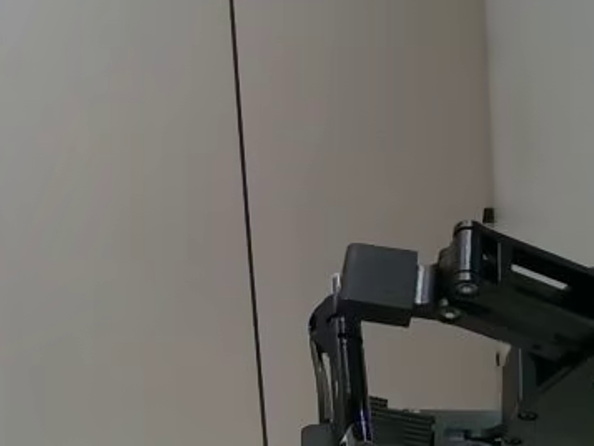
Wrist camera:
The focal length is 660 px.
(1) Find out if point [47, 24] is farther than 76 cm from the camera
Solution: no
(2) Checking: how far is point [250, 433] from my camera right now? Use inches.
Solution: 19.3 in from the camera.
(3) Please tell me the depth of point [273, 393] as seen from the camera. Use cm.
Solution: Somewhere near 50.8 cm.
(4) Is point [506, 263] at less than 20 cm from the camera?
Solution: yes
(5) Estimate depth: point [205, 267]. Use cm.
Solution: 45.7 cm, roughly.
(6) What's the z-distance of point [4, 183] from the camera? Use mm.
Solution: Roughly 353 mm.
